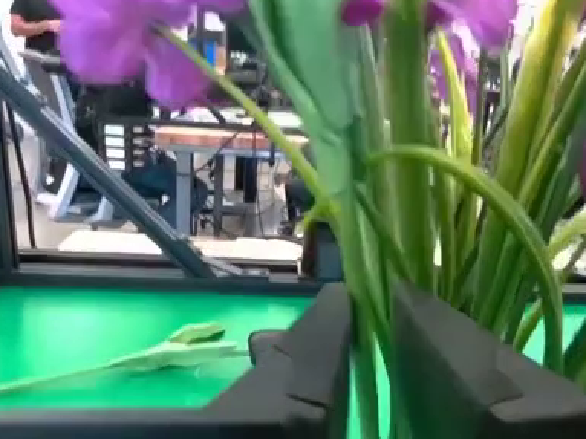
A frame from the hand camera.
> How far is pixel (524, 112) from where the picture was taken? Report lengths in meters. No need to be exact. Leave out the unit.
0.11
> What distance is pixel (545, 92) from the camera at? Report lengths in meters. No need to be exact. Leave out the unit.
0.11
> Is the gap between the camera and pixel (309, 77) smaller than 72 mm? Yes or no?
no
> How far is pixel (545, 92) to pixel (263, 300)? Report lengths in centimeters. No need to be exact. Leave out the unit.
45
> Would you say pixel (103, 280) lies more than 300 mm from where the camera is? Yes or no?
yes
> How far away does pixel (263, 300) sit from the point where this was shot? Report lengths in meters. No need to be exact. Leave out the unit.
0.54
